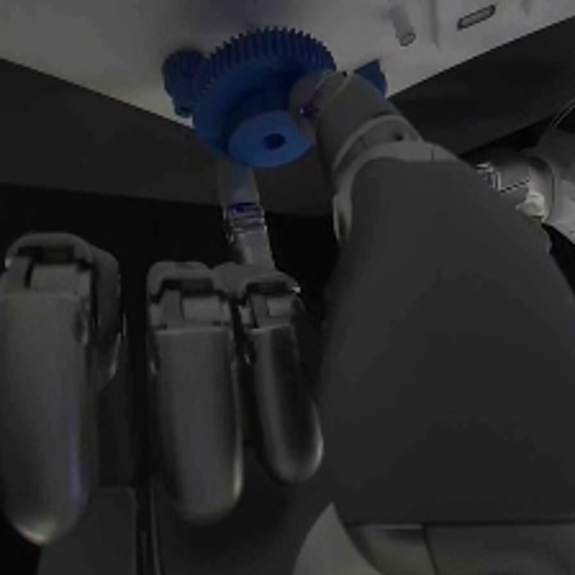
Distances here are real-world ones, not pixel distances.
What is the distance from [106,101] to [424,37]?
0.19 m

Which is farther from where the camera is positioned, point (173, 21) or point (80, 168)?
point (80, 168)

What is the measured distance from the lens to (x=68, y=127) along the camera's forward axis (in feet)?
0.54

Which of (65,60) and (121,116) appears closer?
(65,60)

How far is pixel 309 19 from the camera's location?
149mm

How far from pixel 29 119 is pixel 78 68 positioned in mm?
47

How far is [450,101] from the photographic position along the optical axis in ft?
1.01

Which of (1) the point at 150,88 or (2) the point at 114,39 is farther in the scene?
(1) the point at 150,88

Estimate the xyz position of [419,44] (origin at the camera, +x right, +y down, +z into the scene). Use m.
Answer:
(0.086, -0.127, 0.191)

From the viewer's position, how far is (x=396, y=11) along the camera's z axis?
0.511 feet

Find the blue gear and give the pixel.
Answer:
(252, 98)

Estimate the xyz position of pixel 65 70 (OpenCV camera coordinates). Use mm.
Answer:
(-103, -74, 125)

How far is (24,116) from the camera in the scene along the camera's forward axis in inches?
5.59

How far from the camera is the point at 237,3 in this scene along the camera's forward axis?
0.13 meters

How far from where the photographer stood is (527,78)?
0.29 meters

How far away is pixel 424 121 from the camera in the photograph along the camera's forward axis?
1.141 feet

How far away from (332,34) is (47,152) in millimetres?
182

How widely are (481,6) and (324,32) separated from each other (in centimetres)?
9.5
